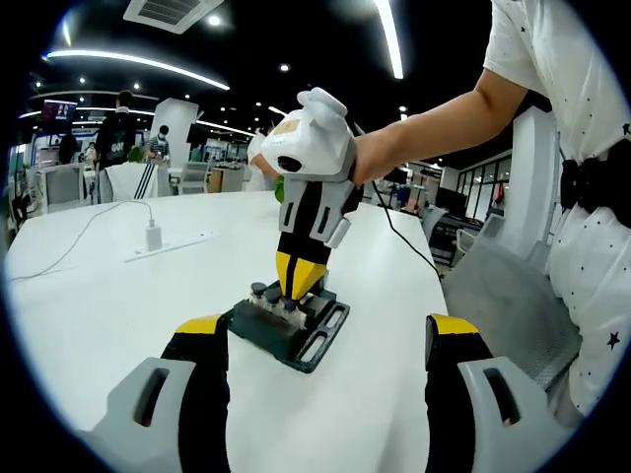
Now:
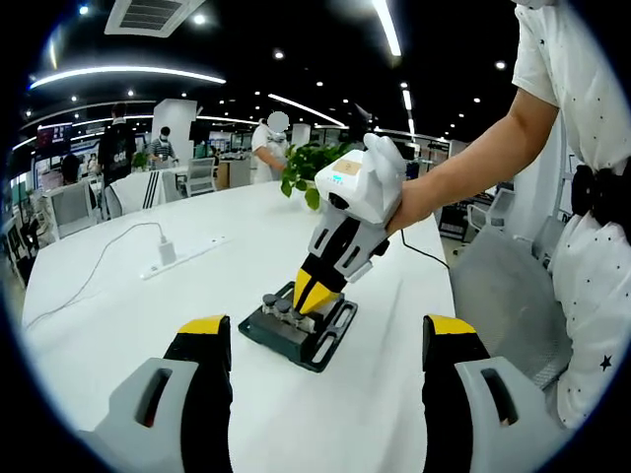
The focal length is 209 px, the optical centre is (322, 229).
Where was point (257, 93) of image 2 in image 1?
[258, 104]
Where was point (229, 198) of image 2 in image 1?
[221, 198]
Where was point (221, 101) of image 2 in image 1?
[222, 108]
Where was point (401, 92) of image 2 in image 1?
[399, 115]
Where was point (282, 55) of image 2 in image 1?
[287, 68]
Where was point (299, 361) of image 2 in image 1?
[286, 359]
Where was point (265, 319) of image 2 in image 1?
[251, 309]
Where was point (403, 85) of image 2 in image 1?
[402, 108]
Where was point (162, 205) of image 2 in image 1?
[153, 198]
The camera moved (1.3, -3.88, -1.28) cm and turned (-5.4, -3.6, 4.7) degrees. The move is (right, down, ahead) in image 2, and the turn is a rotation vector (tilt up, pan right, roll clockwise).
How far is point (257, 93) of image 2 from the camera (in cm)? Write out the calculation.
Match in image 1: (258, 104)
Lens distortion: too large to triangulate
Depth by eye ~ 473.8 cm
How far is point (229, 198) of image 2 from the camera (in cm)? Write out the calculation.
Match in image 1: (221, 198)
Lens distortion: too large to triangulate
Depth by eye ~ 101.4 cm
